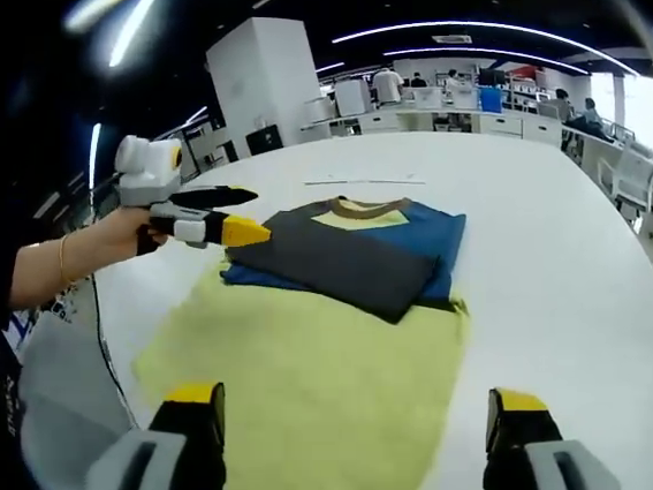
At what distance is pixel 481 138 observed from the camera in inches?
26.78

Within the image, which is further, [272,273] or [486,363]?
[272,273]

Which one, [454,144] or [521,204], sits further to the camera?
[454,144]

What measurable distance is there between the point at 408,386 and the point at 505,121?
231.0cm

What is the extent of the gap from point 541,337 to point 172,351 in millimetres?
397

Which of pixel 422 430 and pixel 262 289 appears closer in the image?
pixel 422 430

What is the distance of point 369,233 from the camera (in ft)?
1.050

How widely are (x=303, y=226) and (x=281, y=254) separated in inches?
2.85

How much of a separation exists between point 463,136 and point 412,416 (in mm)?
915

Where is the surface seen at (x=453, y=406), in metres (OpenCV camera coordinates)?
(0.085, 0.108, 0.121)

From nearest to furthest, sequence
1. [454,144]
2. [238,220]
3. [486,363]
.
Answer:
1. [486,363]
2. [238,220]
3. [454,144]

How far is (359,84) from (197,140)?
5395 millimetres

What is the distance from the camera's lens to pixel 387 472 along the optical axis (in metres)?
0.097

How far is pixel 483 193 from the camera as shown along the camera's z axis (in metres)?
0.354

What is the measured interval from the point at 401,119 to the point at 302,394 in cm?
251.6

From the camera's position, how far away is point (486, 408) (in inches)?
4.31

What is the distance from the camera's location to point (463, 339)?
16.1 cm

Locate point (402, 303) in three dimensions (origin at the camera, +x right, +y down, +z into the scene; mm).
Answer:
(68, 52, 206)

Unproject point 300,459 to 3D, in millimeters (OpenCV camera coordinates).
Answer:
(-23, 145, 118)

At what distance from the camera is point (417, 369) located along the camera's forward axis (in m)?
0.155

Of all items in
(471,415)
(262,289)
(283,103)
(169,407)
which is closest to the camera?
(169,407)

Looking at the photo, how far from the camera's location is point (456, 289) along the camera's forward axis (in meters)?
0.206

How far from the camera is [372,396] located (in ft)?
0.485
